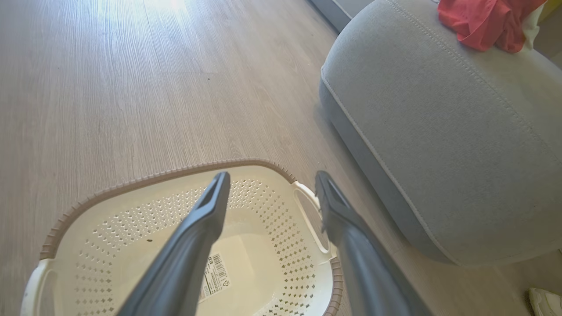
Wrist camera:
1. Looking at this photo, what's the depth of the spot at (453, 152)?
roughly 35.6 cm
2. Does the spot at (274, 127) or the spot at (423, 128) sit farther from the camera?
the spot at (274, 127)
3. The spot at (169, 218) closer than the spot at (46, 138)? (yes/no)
yes
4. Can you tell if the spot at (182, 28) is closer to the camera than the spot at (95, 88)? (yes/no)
no
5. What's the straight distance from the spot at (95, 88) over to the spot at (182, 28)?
roughly 35.5 cm
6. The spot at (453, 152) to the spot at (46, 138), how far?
roughly 73.2 cm
